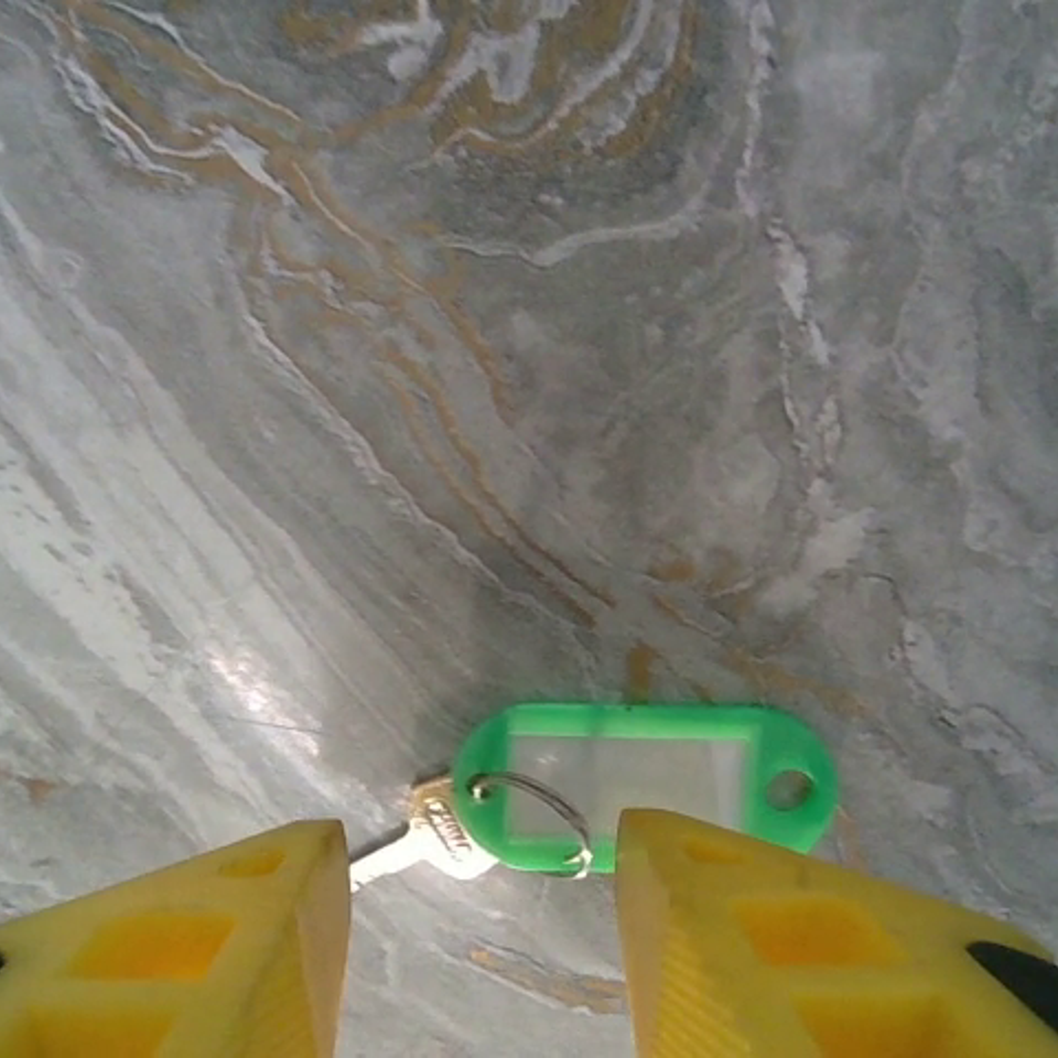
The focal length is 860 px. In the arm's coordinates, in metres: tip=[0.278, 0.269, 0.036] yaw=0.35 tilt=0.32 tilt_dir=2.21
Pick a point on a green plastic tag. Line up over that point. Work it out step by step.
Green plastic tag: pixel (649, 776)
Going straight down, the gripper lands at: (498, 775)
Error right in the image: about 0.020 m
Error up in the image: about 0.000 m
Image right, in the arm's axes = (cos(yaw), sin(yaw)) = (cos(0.35), sin(0.35)) = (0.939, 0.343)
Image up, in the arm's axes = (-sin(yaw), cos(yaw)) = (-0.343, 0.939)
Move = error right * image right + error up * image up = 0.020 * (0.939, 0.343) + 0.000 * (-0.343, 0.939) = (0.019, 0.007) m
Goal = tip + move = (0.278, 0.269) + (0.019, 0.007) = (0.297, 0.276) m
Distance to move = sqrt(0.019^2 + 0.007^2) = 0.02025 m
Lined up already (within 0.02 m)? 0.02025 >= 0.02, so no
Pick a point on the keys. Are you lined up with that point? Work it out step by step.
Keys: pixel (441, 843)
Going straight down, the gripper lands at: (498, 775)
Error right in the image: about -0.008 m
Error up in the image: about -0.010 m
Image right, in the arm's axes = (cos(yaw), sin(yaw)) = (cos(0.35), sin(0.35)) = (0.939, 0.343)
Image up, in the arm's axes = (-sin(yaw), cos(yaw)) = (-0.343, 0.939)
Move = error right * image right + error up * image up = -0.008 * (0.939, 0.343) + (-0.010) * (-0.343, 0.939) = (-0.004, -0.012) m
Goal = tip + move = (0.278, 0.269) + (-0.004, -0.012) = (0.274, 0.257) m
Distance to move = sqrt((-0.004)^2 + (-0.012)^2) = 0.013 m
Lined up (within 0.02 m)? 0.013 < 0.02, so yes
